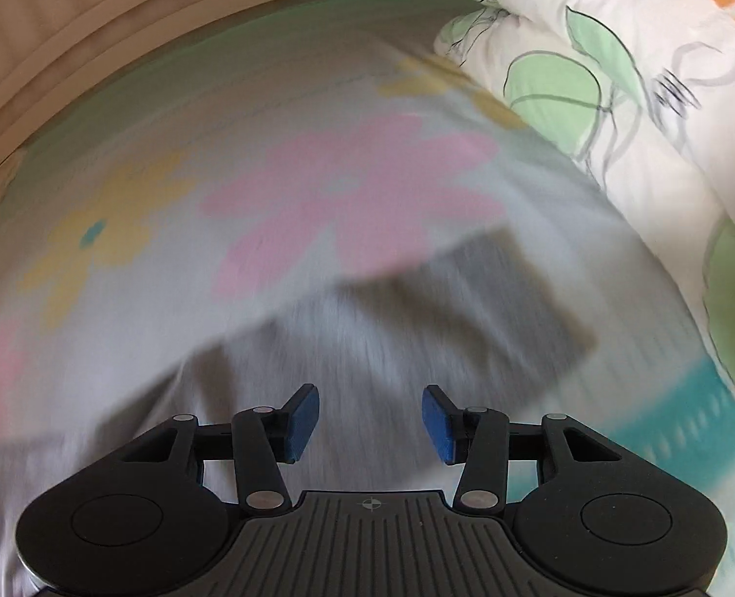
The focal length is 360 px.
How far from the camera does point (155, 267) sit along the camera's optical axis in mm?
334

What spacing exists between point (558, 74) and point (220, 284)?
0.379 metres

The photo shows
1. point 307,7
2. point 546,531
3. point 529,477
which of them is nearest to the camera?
point 546,531

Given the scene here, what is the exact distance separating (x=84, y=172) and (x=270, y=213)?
453 millimetres

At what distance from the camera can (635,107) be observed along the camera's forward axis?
0.692 ft

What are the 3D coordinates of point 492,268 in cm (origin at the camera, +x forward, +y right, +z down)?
(27.5, 9.8, -2.4)

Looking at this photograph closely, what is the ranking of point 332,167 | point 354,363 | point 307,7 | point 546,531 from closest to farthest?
point 546,531 < point 354,363 < point 332,167 < point 307,7

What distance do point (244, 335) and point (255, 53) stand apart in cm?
57.3

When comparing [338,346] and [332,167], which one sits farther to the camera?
[332,167]

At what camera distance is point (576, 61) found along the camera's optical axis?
9.61 inches

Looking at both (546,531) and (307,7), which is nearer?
(546,531)

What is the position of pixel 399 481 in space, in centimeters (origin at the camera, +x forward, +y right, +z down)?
(21.4, 2.1, 11.7)

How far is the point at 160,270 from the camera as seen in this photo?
0.331 meters

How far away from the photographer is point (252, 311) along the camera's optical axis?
0.942 feet

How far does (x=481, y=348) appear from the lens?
0.809 feet

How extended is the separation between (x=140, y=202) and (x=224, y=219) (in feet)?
0.521

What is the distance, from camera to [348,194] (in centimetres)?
33.3

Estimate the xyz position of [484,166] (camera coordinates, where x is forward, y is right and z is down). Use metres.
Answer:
(0.328, 0.113, -0.130)

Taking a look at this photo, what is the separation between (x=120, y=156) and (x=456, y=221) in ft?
1.747

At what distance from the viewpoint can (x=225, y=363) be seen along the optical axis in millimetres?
267

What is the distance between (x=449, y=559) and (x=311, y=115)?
45.8cm

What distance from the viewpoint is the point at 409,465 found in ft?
0.713

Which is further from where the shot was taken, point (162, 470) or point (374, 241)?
point (374, 241)
